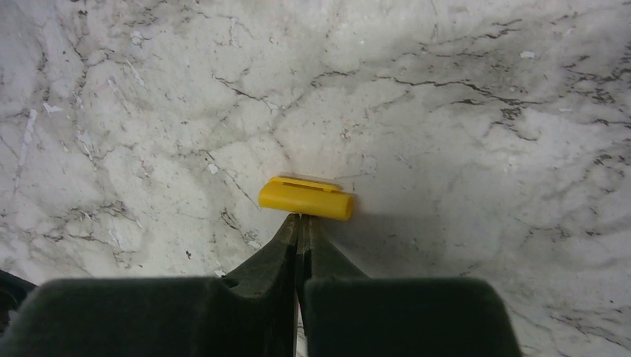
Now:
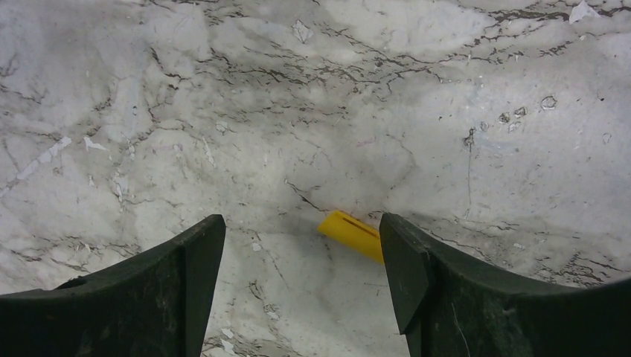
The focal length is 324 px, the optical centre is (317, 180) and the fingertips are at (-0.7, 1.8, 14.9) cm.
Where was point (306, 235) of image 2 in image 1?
[254, 136]
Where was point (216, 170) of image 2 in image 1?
[149, 93]
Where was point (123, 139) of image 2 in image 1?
[69, 92]
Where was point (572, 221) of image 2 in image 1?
out of view
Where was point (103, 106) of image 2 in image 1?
[43, 64]
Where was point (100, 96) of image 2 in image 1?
[37, 53]
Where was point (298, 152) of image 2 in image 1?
[213, 34]
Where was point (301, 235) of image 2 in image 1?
[250, 138]
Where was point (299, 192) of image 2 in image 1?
[230, 85]
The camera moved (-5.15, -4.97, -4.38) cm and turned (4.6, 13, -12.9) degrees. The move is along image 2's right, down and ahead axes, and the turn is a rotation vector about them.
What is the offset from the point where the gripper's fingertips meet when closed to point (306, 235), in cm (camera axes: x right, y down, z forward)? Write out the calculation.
Match in image 1: (254, 136)
Lens distortion: small
With the camera's turn undone = (254, 136) rotated by (-4.6, -13, 12.9) degrees = (184, 138)
Shift in x = 184 - 306 = -122 px
Pixels from centre = 184 - 317 = -133 px
Depth = (focal length × move right - pixels from centre × move ahead) / shift = (324 × (-5.15) - (-133) × (-4.38)) / (-122) = (-1668.6 - 582.54) / (-122) = -2251.14 / (-122) = 18.5 cm
Right of the camera = (x - centre x) × depth / focal length = (306 - 317) × 18.5 / 324 = -0.6 cm
Down from the camera = (y - centre y) × depth / focal length = (235 - 180) × 18.5 / 324 = 3.1 cm
Offset = (right, down, depth) - fingertips = (-0.6, 3.1, 18.5) - (-0.7, 1.8, 14.9) = (0.1, 1.3, 3.6) cm
If I closed now, would that point be between the fingertips? no
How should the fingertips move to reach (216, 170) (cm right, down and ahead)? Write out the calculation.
Match in image 1: (149, 93)
Lens distortion: small
With the camera's turn undone = (149, 93) rotated by (-4.6, -13, 12.9) degrees = (74, 61)
Shift in x = 74 - 216 = -142 px
Pixels from centre = 74 - 317 = -243 px
Depth = (focal length × move right - pixels from centre × move ahead) / shift = (324 × (-5.15) - (-243) × (-4.38)) / (-142) = (-1668.6 - 1064.34) / (-142) = -2732.94 / (-142) = 19.2 cm
Right of the camera = (x - centre x) × depth / focal length = (216 - 317) × 19.2 / 324 = -6.0 cm
Down from the camera = (y - centre y) × depth / focal length = (170 - 180) × 19.2 / 324 = -0.6 cm
Offset = (right, down, depth) - fingertips = (-6.0, -0.6, 19.2) - (-0.7, 1.8, 14.9) = (-5.3, -2.4, 4.3) cm
If I closed now, would that point be between the fingertips? no
